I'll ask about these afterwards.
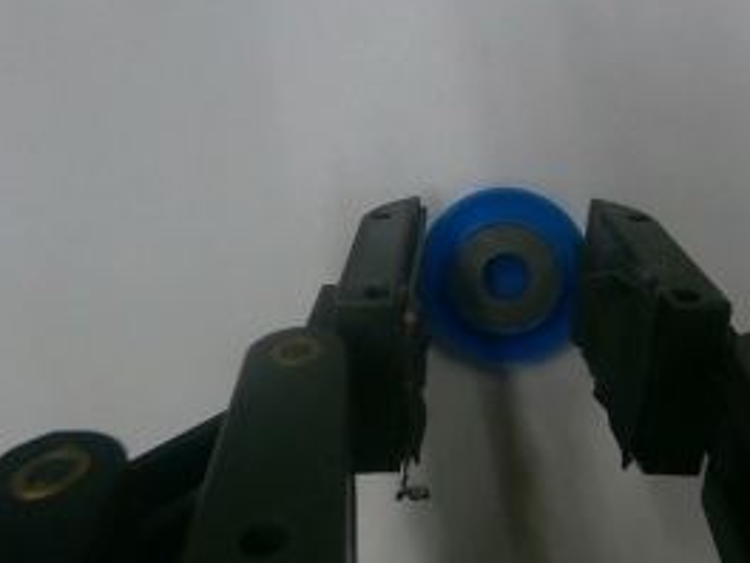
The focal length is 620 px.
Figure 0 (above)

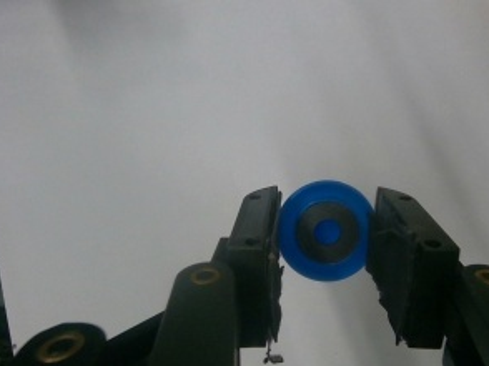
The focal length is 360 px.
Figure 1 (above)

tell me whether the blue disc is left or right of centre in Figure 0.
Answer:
right
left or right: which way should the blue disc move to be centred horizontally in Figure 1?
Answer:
left
